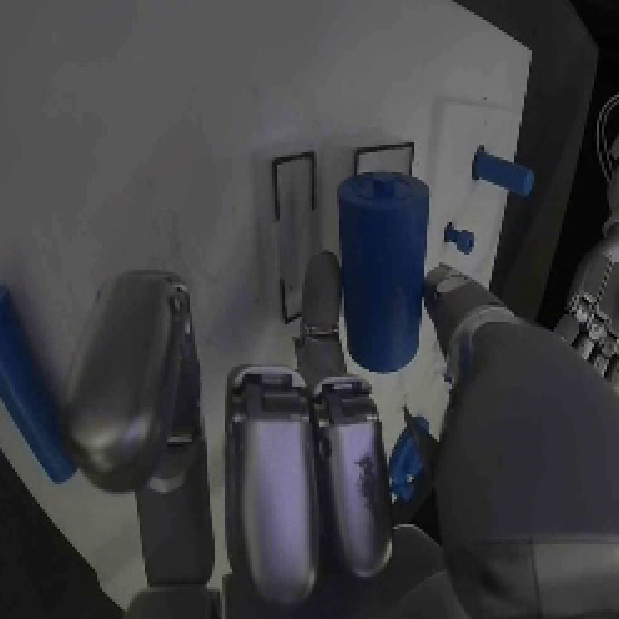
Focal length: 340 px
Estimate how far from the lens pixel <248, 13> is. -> 4.1 in
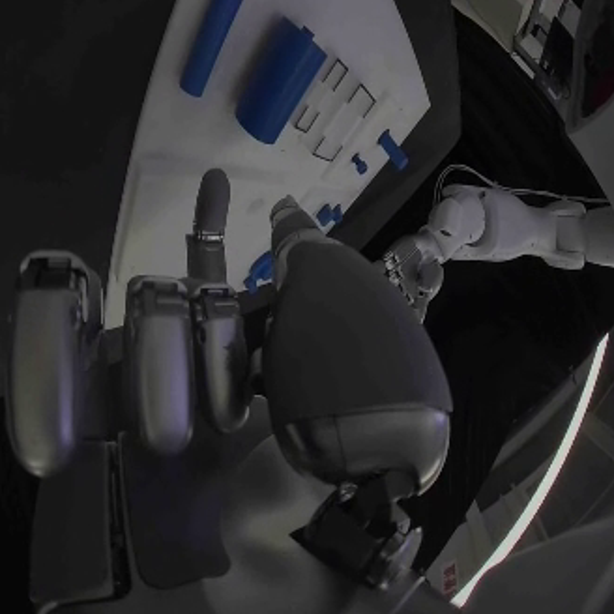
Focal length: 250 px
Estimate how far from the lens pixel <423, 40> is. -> 8.1 in
